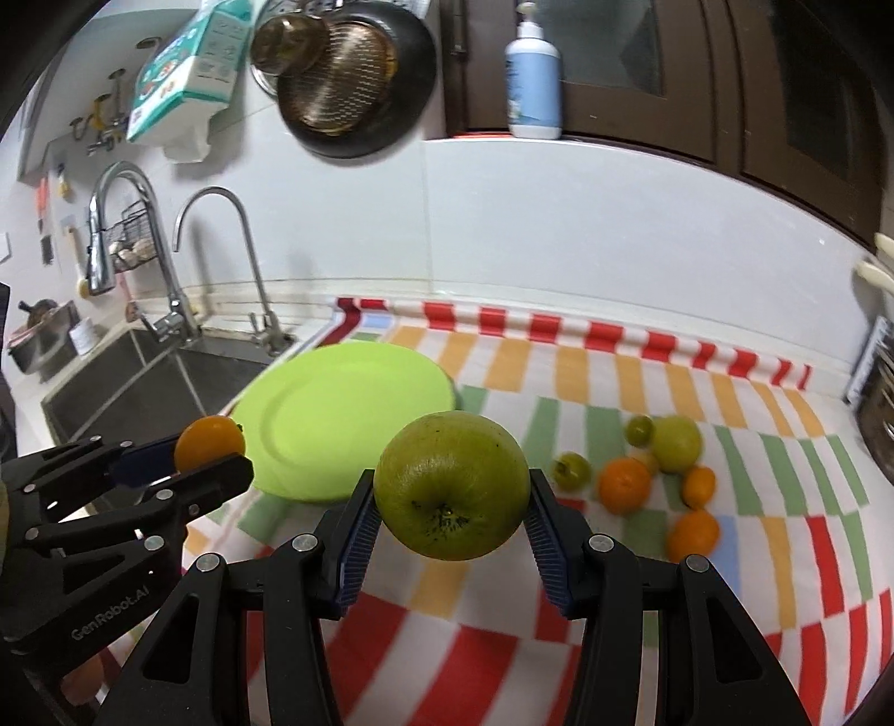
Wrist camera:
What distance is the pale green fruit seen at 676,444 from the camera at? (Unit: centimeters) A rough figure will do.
23 centimeters.
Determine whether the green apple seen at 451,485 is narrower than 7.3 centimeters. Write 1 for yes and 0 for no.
1
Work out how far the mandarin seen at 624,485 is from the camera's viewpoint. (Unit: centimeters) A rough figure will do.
21 centimeters.
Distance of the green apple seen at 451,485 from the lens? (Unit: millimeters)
91 millimeters.
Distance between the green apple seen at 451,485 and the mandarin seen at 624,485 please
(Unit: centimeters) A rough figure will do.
17 centimeters.
